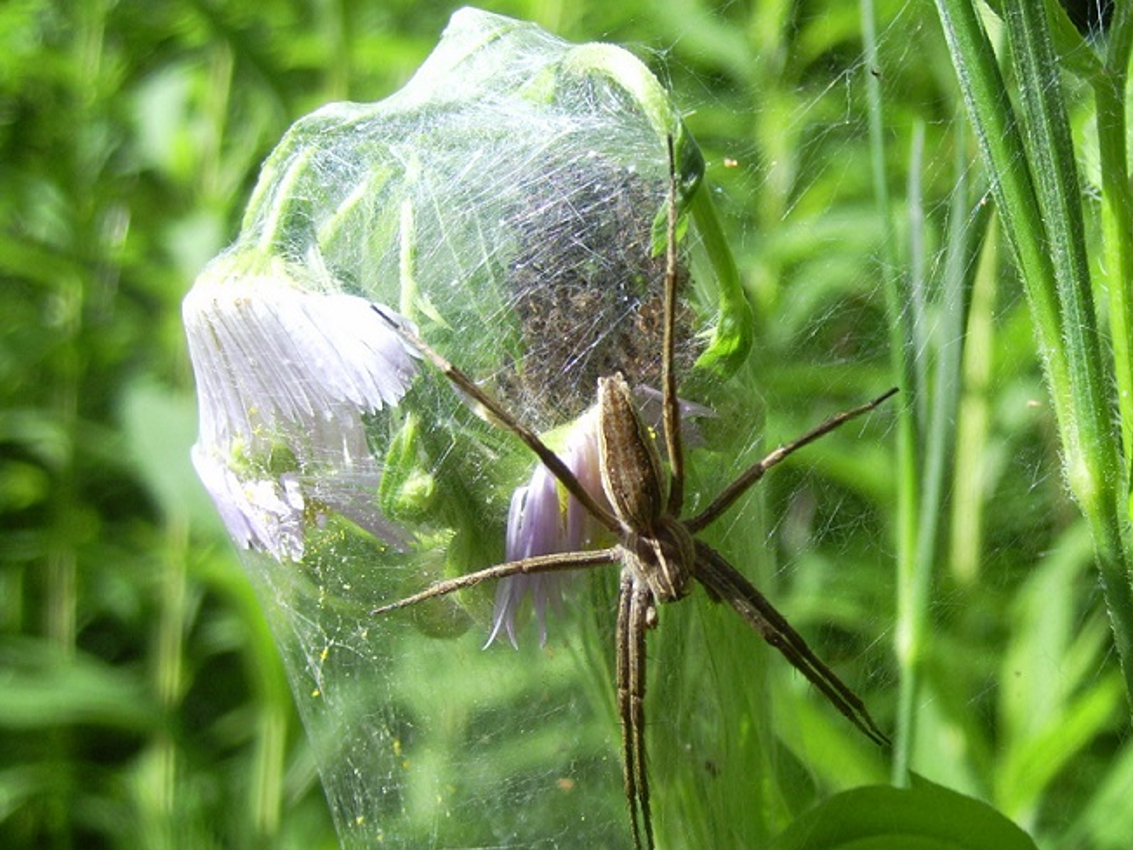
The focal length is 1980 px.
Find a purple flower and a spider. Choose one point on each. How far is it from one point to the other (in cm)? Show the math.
Purple flower: at (291, 405), depth ≈ 12.2 cm
Spider: at (654, 541), depth ≈ 12.6 cm
Offset across the image ≈ 2.4 cm
Depth offset = 12.6 - 12.2 = 0.4 cm
Distance = sqrt(offset across the image^2 + depth offset^2) = sqrt(2.4^2 + 0.4^2) = 2.4 cm
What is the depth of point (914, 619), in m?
0.131
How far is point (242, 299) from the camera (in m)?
0.120
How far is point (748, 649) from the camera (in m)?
0.131
